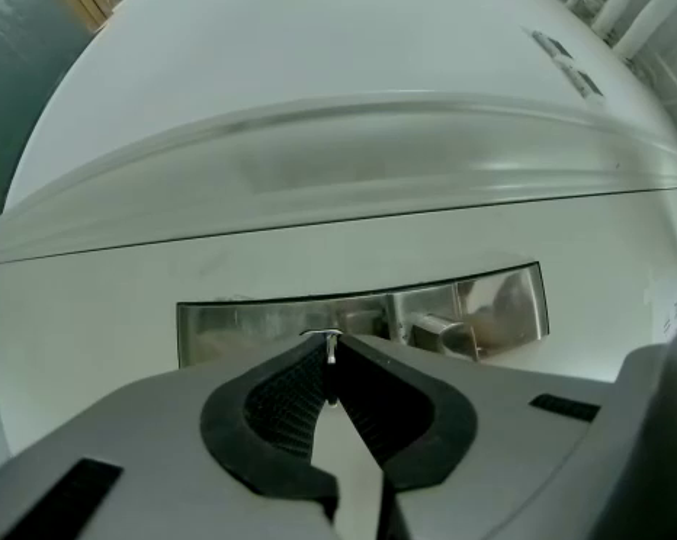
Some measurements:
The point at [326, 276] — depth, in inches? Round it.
7 in from the camera.

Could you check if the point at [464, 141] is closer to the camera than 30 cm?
yes

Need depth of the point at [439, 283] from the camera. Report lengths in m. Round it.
0.16 m or so.

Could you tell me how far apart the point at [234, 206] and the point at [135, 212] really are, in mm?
That's roughly 118 mm.

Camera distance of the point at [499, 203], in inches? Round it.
Roughly 7 in from the viewpoint.

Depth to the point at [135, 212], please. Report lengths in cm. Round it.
About 17 cm.

